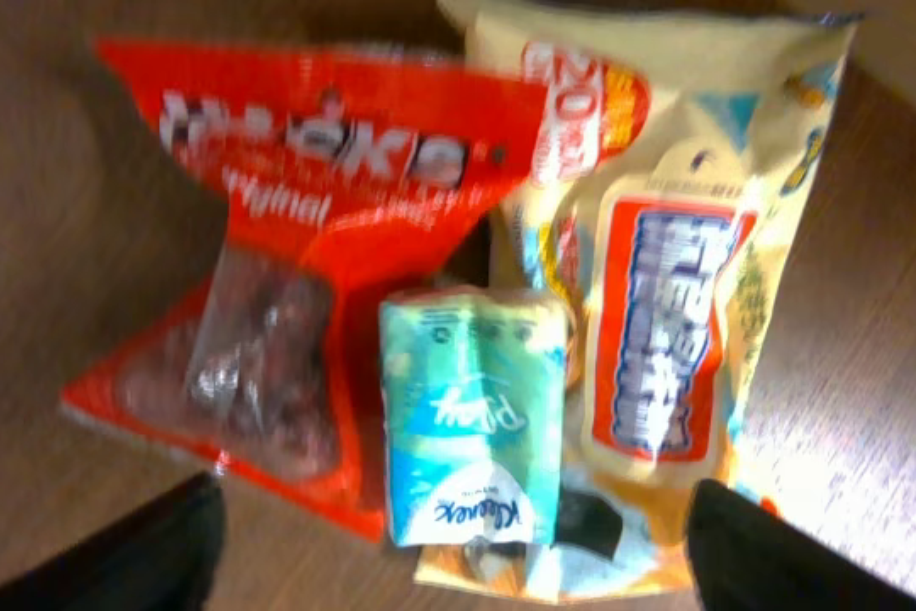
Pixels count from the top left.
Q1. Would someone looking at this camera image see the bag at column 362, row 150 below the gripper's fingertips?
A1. No.

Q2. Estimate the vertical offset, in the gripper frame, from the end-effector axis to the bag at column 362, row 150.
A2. 4.7 centimeters up.

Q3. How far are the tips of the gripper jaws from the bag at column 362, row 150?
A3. Around 9.7 centimeters.

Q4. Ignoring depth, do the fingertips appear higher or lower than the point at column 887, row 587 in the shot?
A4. Higher.

